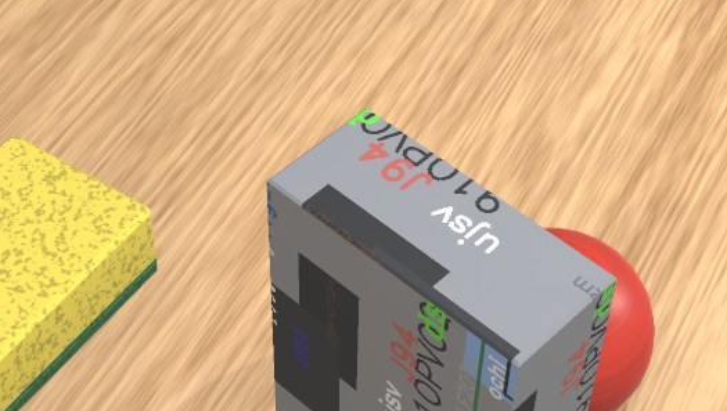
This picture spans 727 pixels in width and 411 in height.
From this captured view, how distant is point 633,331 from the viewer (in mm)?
511

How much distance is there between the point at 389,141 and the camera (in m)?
0.41

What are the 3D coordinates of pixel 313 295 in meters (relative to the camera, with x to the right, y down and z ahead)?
(-0.013, 0.024, 0.415)

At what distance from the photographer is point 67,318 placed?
548 millimetres

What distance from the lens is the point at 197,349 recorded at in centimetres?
56.7

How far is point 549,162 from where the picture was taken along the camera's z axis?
2.074 ft

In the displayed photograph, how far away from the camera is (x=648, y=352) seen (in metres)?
0.52

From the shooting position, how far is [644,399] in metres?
0.56

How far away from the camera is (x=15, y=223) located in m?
0.56

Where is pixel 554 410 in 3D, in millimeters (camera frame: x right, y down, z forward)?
(48, 52, 399)

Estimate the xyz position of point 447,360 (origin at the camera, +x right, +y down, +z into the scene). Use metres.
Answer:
(0.020, 0.038, 0.383)

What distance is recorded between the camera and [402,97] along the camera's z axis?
655 mm
